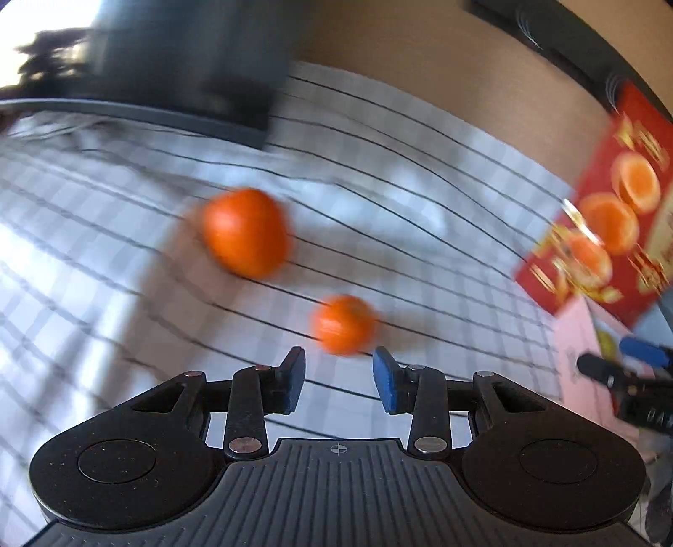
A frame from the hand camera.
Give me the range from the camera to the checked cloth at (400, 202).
Somewhere near 0.355 m.
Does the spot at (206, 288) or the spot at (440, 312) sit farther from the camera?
I'd go with the spot at (440, 312).
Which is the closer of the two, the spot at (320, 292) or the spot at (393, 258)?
The spot at (320, 292) is closer.
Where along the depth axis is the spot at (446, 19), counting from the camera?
0.262 m.
